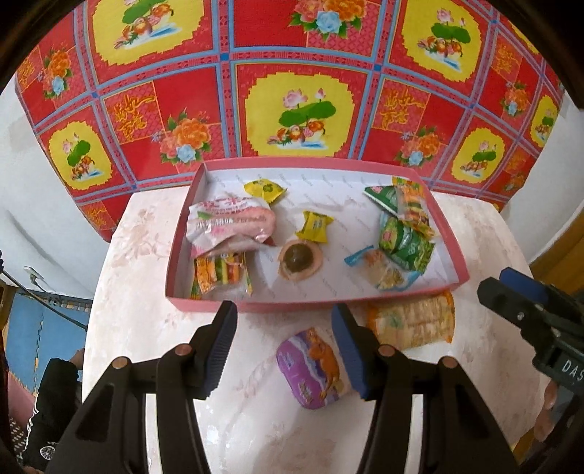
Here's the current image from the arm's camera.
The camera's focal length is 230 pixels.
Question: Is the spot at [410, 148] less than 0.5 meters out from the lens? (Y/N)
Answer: Y

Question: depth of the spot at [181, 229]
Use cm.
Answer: The depth is 19.0 centimeters.

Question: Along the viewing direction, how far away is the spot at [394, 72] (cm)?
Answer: I'd estimate 15.4 centimeters.

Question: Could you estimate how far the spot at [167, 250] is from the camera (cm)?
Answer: Somewhere near 20.7 centimeters.

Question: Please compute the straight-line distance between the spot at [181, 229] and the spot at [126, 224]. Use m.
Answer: It comes to 0.101 meters.

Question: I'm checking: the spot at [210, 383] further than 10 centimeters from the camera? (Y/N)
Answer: N

